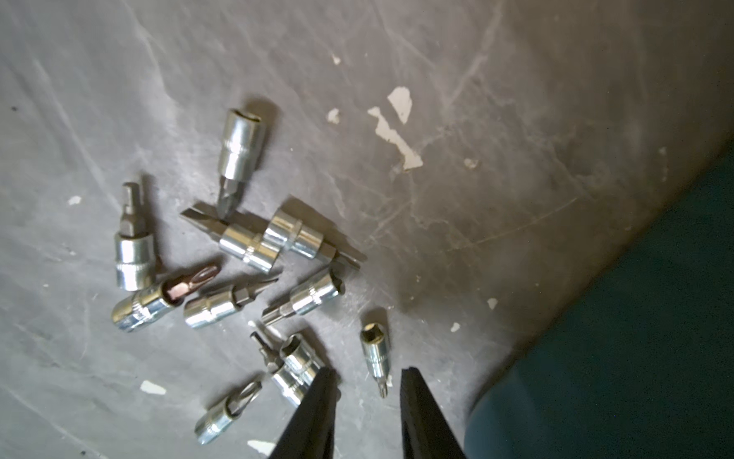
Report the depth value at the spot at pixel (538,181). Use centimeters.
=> 10
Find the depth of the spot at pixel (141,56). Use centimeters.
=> 8
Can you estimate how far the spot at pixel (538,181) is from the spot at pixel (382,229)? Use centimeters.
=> 6
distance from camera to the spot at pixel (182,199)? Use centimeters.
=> 10
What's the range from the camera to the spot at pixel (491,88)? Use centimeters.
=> 9
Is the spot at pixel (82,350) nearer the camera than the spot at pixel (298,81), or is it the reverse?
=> spot at pixel (298,81)
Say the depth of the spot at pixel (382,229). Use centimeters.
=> 10
